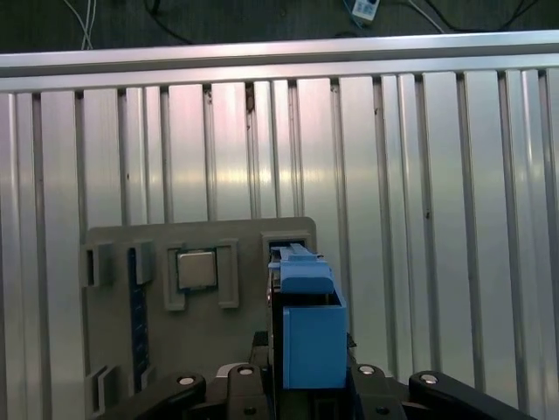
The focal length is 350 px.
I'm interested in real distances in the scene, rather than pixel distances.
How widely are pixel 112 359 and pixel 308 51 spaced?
335 millimetres

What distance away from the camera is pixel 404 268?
0.322 metres

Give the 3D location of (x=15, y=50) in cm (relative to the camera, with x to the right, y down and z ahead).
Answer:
(-90.4, -56.4, 118.2)

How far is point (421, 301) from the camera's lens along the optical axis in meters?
0.321

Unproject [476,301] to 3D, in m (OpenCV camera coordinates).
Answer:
(0.187, 0.082, 0.323)

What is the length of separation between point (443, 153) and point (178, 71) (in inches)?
10.26

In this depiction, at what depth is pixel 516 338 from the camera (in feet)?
1.059

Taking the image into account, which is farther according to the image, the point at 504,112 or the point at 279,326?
the point at 504,112

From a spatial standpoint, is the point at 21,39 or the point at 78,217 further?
the point at 21,39

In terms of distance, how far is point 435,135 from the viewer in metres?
0.325

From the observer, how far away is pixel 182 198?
0.320 m

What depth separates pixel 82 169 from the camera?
325mm

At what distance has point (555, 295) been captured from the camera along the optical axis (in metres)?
0.324

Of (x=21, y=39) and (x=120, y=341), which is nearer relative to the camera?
(x=120, y=341)

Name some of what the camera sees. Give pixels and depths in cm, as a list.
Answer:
- processor chip (196, 269): 30.1 cm

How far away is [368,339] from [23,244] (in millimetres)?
331

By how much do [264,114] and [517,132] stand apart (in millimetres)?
241

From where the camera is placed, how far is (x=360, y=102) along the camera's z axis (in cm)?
32.5
